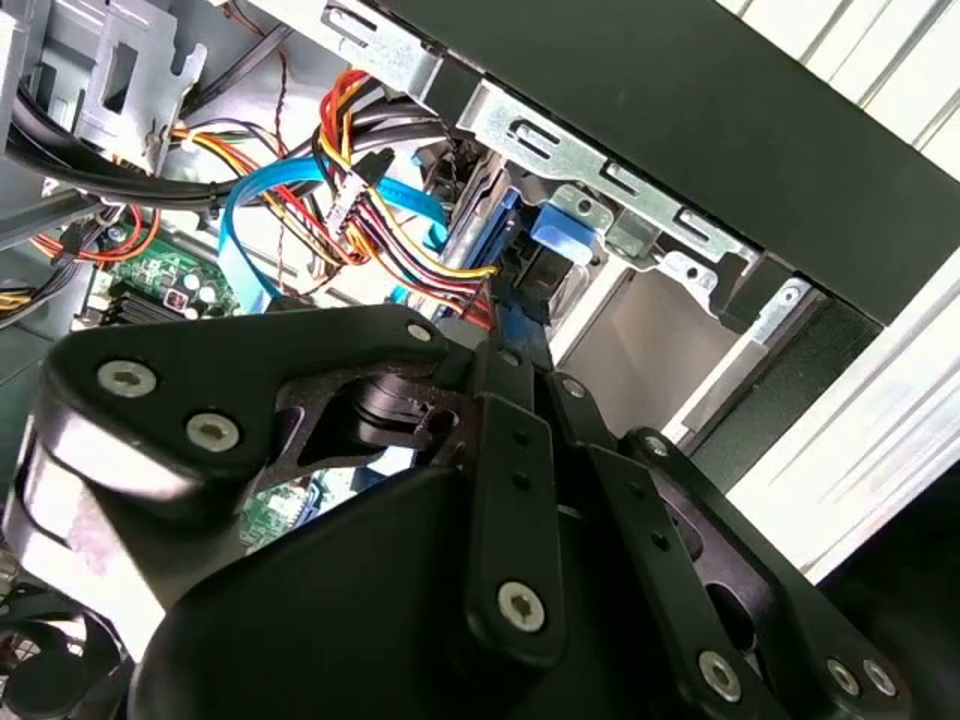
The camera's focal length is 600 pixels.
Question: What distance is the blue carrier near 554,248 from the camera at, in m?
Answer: 0.160 meters

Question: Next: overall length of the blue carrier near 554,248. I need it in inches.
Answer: 0.7 inches

